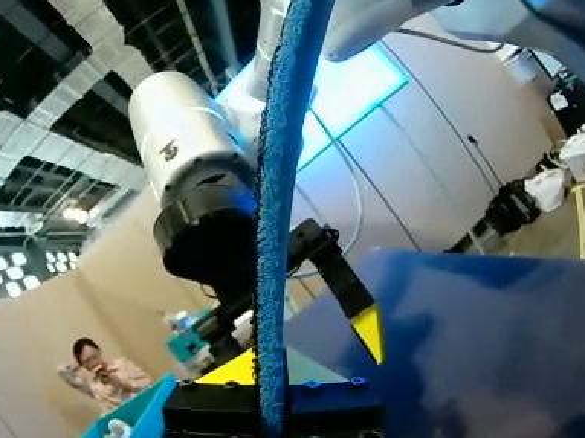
[request] distance camera the surface at (211, 31)
A) 1.04 m B) 0.48 m C) 4.88 m D) 2.26 m
[reply] C)
[request] How far is the surface at (382, 199) from where the picture was taken?
A) 3.14 m B) 2.19 m C) 1.52 m
[reply] B)
[request] Is the camera closer to the surface at (161, 309) than to the surface at (32, 128)?
A) No B) Yes
[reply] B)
